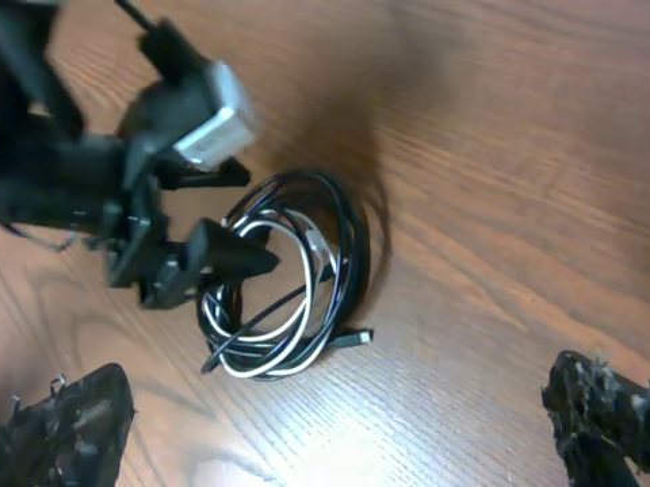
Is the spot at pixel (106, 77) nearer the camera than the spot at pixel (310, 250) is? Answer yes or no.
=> no
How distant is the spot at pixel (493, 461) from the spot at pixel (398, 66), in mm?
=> About 297 mm apart.
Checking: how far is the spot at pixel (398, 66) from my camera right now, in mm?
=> Looks like 361 mm.
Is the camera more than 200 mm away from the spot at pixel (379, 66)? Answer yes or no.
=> yes
